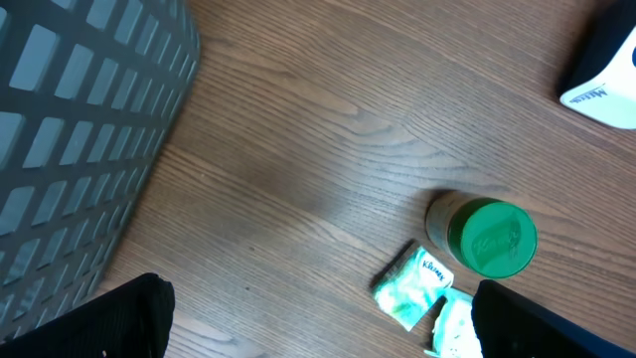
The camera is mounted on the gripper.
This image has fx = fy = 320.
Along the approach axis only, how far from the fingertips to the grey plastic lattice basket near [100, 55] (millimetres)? About 102 millimetres along the axis.
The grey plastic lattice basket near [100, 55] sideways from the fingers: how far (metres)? Approximately 0.110 metres to the left.
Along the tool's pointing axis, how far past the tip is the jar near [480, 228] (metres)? Estimated 0.149 metres.
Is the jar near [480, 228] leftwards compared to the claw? no
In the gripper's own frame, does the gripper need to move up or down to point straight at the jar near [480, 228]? It's down in the gripper's frame.
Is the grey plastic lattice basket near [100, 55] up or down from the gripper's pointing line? Go up.
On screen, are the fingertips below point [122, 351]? No.
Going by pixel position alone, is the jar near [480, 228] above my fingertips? Yes.
